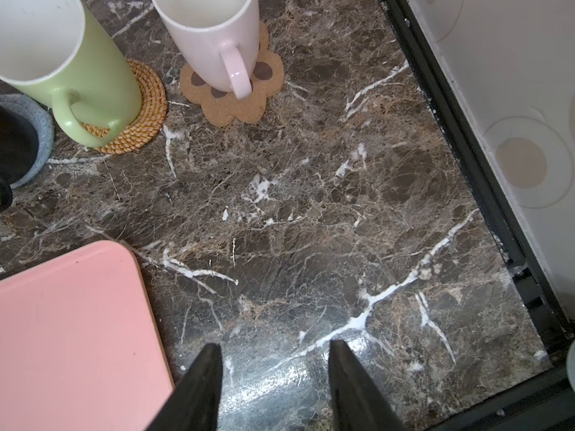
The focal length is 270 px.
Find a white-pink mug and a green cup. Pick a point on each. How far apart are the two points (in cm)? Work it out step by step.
White-pink mug: at (206, 2), depth: about 24.6 cm
Green cup: at (45, 47), depth: about 23.7 cm
Gap across the image: about 14.8 cm
Depth gap = 24.6 - 23.7 = 0.9 cm
Distance = sqrt(gap across the image^2 + depth gap^2) = sqrt(14.8^2 + 0.9^2) = 14.8 cm
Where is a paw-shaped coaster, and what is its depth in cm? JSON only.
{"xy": [222, 106], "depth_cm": 29.5}
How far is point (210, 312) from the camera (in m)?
0.273
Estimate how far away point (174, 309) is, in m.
0.274
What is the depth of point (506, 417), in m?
0.254
